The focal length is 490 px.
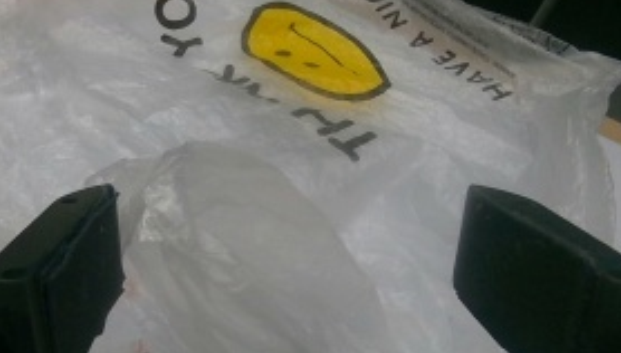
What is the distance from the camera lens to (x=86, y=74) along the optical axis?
0.879 ft

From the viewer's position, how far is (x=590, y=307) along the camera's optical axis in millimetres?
71

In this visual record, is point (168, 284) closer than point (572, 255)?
No

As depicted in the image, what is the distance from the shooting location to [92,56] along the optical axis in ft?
0.920

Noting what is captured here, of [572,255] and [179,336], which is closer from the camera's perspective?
[572,255]

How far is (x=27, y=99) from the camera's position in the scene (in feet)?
0.807

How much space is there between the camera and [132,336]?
0.163 m

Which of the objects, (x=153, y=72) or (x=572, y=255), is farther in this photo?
(x=153, y=72)

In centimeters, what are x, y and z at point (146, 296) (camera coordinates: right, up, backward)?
(-6.1, -4.5, -17.4)

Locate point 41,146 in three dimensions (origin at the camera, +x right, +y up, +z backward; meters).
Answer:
(-0.131, 0.015, -0.223)

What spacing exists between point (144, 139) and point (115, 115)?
25 millimetres

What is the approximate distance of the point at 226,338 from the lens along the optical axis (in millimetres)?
166

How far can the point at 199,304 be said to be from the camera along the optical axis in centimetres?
17.1

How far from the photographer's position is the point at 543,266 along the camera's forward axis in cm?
8.0

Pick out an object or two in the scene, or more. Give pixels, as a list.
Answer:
- bag (246, 258)

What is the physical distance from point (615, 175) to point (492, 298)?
0.315m

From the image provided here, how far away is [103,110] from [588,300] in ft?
0.784
